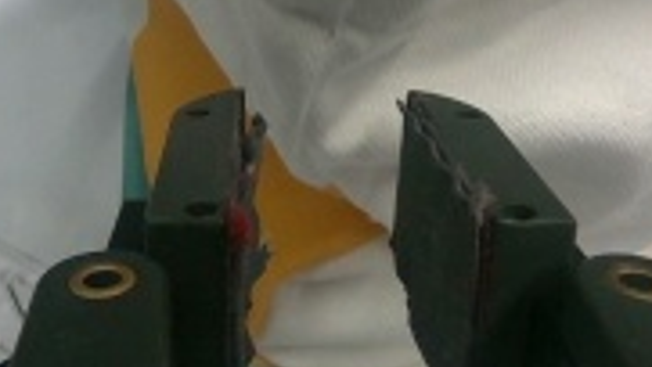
camera-to-spot at column 297, row 329 distance (cm) = 18.8
farther from camera (the spot at column 113, row 340 vs the spot at column 369, row 30) = spot at column 369, row 30
further back: the spot at column 109, row 358 or the spot at column 538, row 109 = spot at column 538, row 109
front-most of the spot at column 635, row 102, the spot at column 441, row 138 = spot at column 441, row 138
dist the spot at column 635, row 102 to the spot at column 297, row 329 (cm) = 9.1
